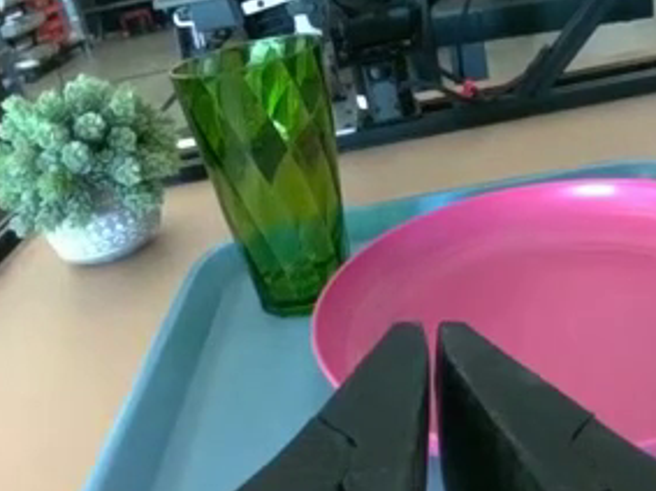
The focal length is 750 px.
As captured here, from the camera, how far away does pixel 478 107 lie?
0.726 meters

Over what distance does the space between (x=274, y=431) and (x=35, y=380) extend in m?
0.171

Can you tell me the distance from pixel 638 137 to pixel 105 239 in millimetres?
430

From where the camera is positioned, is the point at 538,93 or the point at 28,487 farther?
the point at 538,93

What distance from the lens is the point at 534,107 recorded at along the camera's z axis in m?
0.725

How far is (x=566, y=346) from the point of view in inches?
13.76

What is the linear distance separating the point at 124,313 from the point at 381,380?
17.13 inches

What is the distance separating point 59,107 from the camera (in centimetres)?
56.3

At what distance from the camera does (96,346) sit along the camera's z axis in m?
0.466

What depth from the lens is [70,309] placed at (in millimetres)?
515

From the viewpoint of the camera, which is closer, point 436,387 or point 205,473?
point 436,387

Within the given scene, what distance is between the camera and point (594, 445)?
2.68 inches

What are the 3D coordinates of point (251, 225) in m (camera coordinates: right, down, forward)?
(-0.045, -0.012, 0.455)

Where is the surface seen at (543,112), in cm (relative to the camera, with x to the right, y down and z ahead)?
(21.0, -13.0, 71.7)

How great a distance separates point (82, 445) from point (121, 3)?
4.861 m

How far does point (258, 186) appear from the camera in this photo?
0.440 m

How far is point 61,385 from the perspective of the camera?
439mm

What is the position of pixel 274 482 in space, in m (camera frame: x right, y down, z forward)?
(-0.004, 0.020, 0.063)

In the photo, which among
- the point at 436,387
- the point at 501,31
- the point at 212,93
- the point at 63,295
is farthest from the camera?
the point at 501,31

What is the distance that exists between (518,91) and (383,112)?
134 millimetres

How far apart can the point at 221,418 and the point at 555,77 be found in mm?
514

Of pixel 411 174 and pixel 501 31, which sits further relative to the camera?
pixel 501 31

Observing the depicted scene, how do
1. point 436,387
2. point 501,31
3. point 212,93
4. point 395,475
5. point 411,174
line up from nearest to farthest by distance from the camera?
point 395,475 < point 436,387 < point 212,93 < point 411,174 < point 501,31
